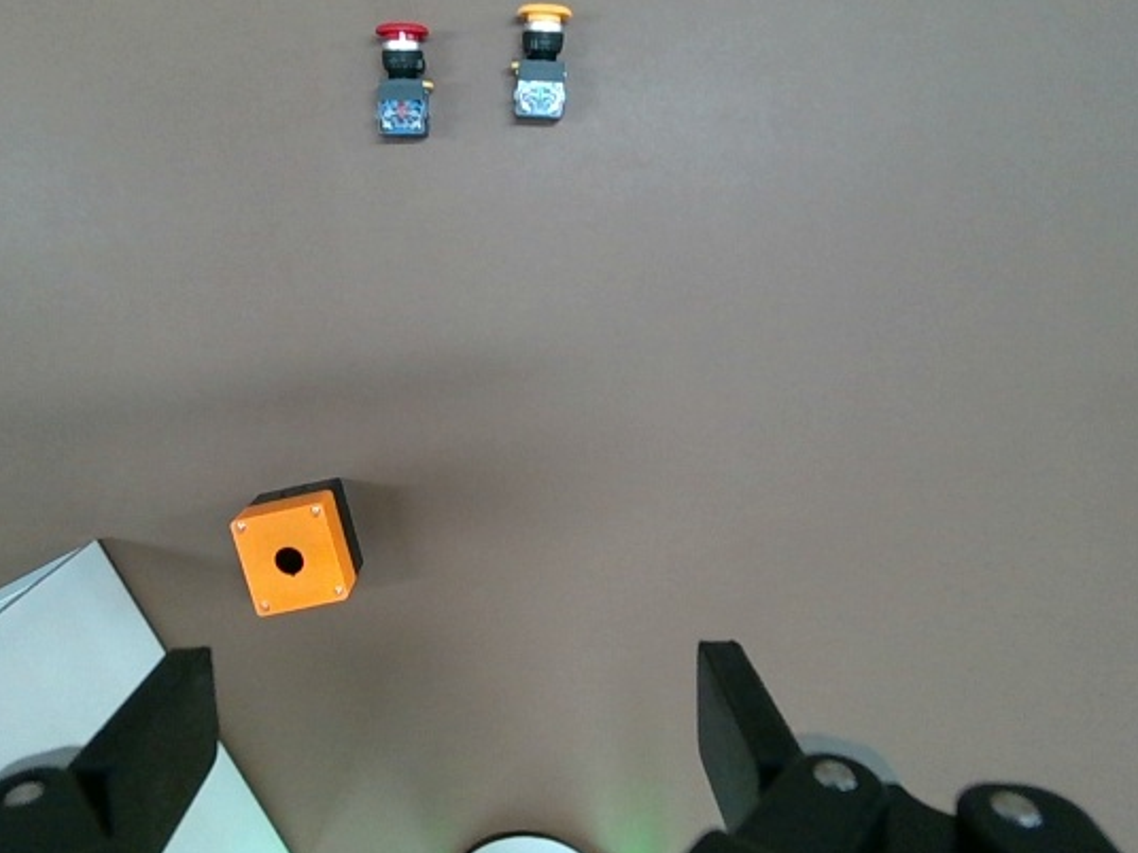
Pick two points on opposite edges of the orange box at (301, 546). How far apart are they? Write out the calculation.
Actual size ~ 8.3 cm
Edges: (241, 562), (352, 534)
Size in pixels = sqrt((352 - 241)**2 + (562 - 534)**2) = 114 px
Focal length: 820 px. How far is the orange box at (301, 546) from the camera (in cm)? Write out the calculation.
Distance = focal length * actual size / size in pixels = 820 * 8.3 / 114 = 59.7 cm
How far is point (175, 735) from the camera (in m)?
0.131
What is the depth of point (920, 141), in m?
0.612
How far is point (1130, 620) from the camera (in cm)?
67.4
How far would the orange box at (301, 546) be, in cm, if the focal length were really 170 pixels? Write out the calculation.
Distance = focal length * actual size / size in pixels = 170 * 8.3 / 114 = 12.4 cm
